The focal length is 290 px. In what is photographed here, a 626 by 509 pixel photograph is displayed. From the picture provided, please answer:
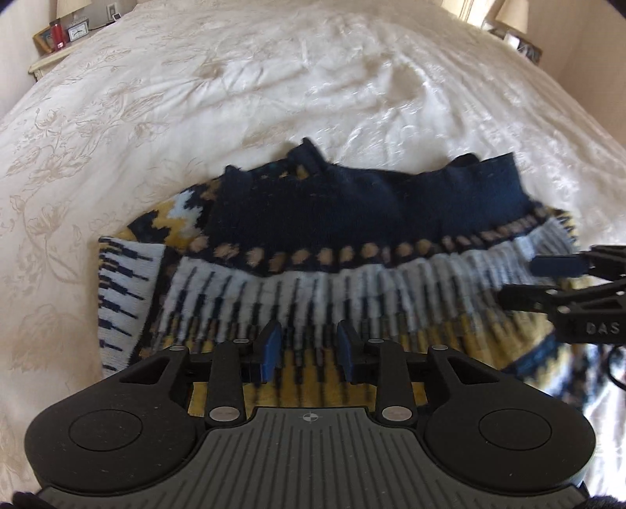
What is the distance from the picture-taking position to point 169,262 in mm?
171

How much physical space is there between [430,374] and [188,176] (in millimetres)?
217

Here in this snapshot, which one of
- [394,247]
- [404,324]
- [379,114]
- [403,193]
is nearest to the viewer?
[404,324]

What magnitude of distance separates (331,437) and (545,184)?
0.41m

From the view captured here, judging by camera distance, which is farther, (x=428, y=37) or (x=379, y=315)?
(x=428, y=37)

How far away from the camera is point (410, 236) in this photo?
0.667 ft

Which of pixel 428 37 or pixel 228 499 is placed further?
pixel 428 37

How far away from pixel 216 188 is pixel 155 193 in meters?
0.05

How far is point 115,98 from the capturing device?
0.28 meters

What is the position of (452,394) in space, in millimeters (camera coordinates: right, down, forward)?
(37, 35, 64)

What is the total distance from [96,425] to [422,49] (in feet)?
2.65

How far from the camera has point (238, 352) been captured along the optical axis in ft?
0.31

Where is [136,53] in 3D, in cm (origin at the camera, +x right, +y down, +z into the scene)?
(-32.8, -39.2, 36.6)

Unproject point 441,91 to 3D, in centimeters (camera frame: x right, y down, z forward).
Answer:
(20.8, -26.9, 36.9)

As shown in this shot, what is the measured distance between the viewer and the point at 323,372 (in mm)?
150

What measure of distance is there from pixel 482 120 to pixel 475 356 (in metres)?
0.36

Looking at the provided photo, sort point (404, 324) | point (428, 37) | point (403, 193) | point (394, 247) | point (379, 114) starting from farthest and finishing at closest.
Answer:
point (428, 37), point (379, 114), point (403, 193), point (394, 247), point (404, 324)

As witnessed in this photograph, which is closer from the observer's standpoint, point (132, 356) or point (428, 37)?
point (132, 356)

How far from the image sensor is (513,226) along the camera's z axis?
224 mm

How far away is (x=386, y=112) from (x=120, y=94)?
349 mm

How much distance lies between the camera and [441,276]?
0.19 meters

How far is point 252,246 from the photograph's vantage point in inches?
7.06

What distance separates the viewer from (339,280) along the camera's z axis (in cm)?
17.8
